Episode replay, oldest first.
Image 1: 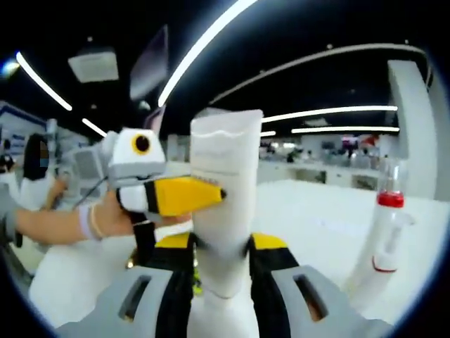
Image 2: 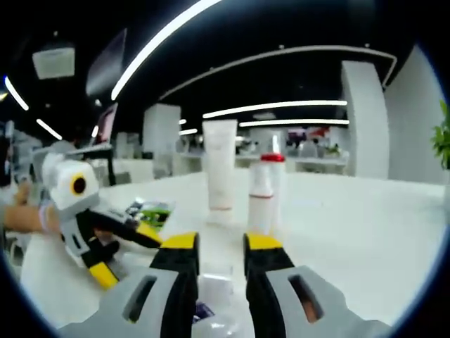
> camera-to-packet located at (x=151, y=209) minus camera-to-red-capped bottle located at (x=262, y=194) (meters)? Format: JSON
{"answer_m": 0.165}
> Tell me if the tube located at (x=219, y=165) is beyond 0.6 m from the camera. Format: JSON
{"answer": false}
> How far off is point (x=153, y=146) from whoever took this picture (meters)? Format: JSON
{"answer_m": 4.114}
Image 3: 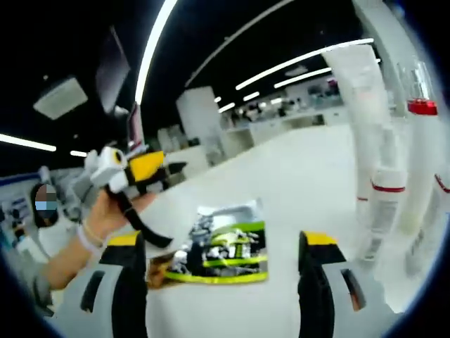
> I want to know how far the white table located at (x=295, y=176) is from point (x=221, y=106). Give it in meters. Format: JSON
{"answer_m": 4.988}
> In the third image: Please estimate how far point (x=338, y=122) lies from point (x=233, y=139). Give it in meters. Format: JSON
{"answer_m": 2.425}
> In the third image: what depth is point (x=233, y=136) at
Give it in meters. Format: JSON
{"answer_m": 3.517}
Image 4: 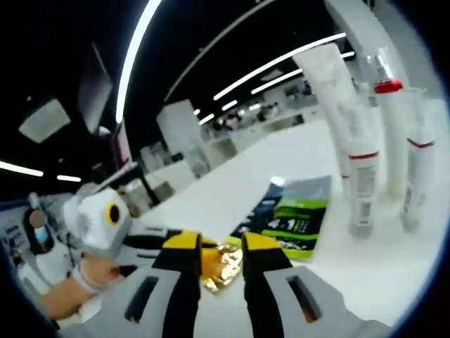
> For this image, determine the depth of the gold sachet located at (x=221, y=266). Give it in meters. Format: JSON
{"answer_m": 0.147}
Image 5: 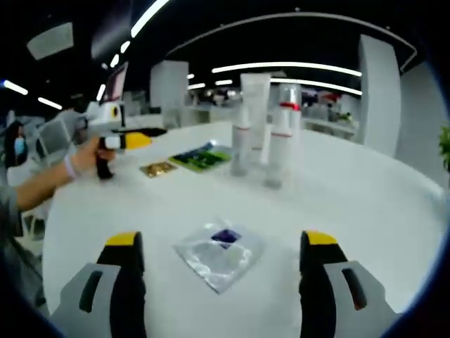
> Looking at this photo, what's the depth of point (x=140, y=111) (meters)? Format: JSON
{"answer_m": 3.797}
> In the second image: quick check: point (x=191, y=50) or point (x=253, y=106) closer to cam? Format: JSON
{"answer": "point (x=191, y=50)"}
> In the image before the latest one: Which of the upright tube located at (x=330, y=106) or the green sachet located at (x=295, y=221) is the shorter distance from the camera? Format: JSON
{"answer": "upright tube"}
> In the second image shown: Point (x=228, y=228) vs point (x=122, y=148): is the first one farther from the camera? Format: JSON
{"answer": false}
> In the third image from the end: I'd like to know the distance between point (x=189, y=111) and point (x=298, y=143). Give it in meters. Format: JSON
{"answer_m": 4.170}
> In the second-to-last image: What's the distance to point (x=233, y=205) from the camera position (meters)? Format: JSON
{"answer_m": 0.284}
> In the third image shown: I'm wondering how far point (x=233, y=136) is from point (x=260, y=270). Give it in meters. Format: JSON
{"answer_m": 3.514}
